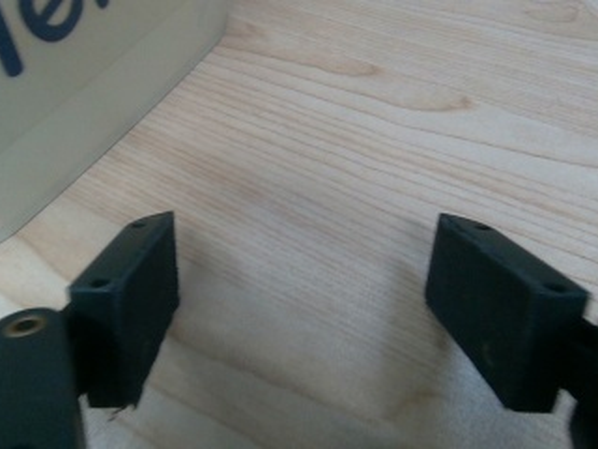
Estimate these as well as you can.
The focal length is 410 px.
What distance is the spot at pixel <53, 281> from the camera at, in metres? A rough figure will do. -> 0.10 metres
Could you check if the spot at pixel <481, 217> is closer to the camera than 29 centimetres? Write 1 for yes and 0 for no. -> 1
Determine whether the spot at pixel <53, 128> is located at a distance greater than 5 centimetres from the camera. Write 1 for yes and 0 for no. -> 1
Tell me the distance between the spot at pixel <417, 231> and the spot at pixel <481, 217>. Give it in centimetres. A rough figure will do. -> 2 centimetres
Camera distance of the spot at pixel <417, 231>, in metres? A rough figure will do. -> 0.12 metres
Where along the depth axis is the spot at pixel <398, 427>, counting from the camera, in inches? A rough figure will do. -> 4 inches
